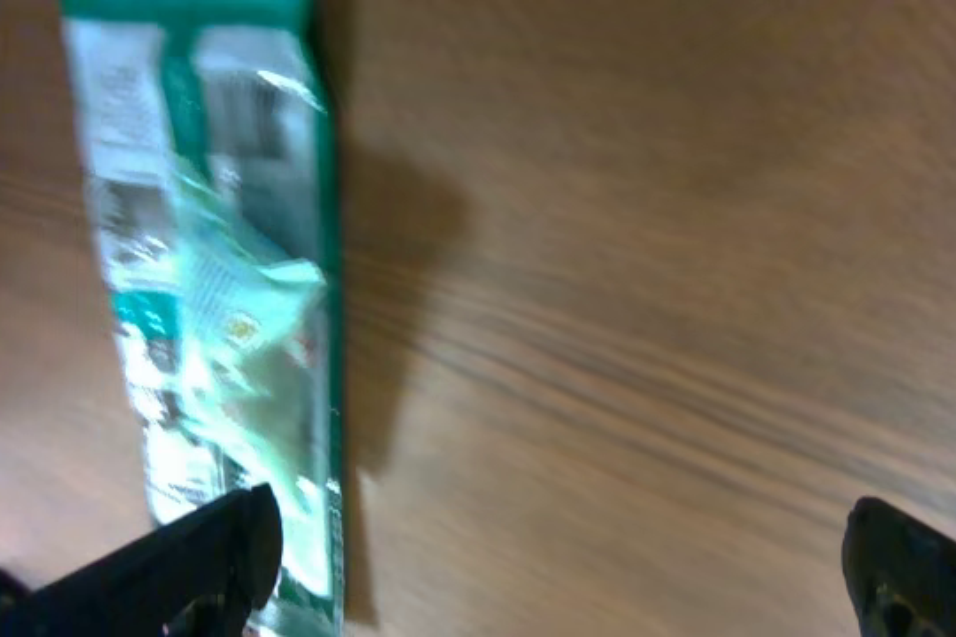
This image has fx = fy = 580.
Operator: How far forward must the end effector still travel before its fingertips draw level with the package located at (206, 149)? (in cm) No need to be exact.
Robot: It's 16 centimetres.
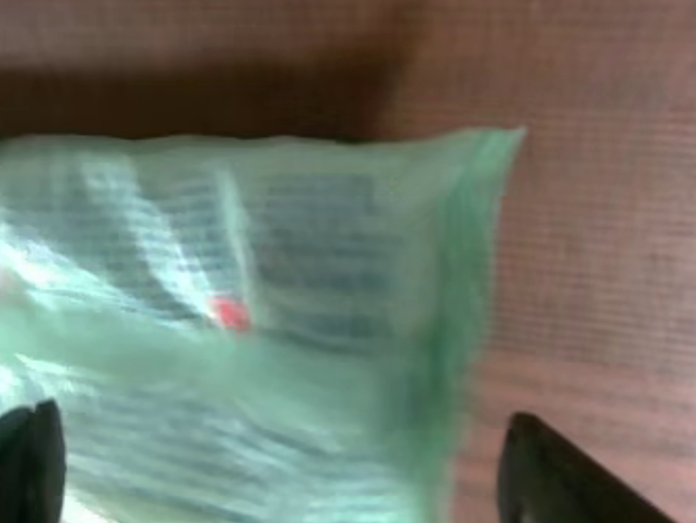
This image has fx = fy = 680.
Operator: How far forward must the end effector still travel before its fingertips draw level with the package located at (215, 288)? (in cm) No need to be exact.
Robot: It's 3 centimetres.
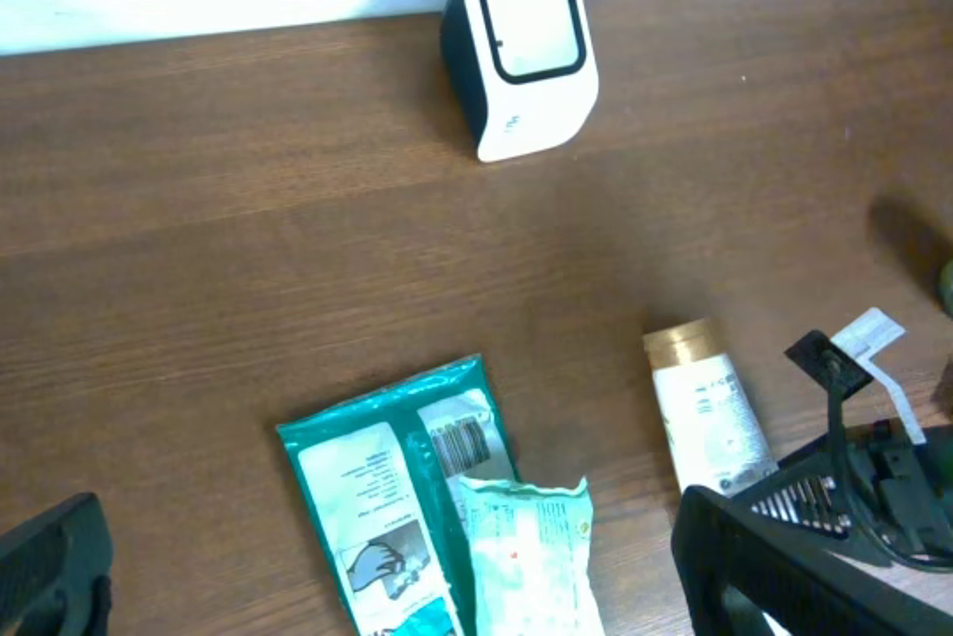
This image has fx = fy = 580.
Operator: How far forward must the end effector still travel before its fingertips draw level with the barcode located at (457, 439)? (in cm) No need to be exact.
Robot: It's 23 centimetres.
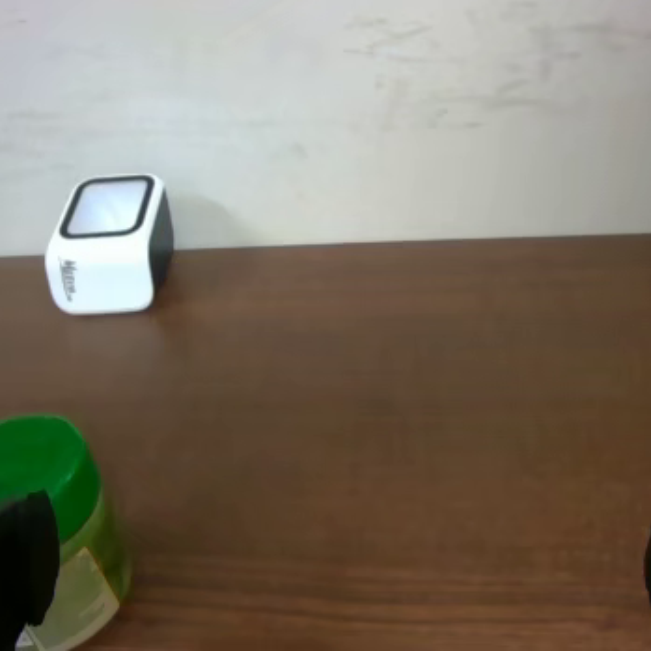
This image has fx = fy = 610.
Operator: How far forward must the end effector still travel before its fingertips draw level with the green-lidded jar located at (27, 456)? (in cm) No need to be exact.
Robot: It's 13 centimetres.
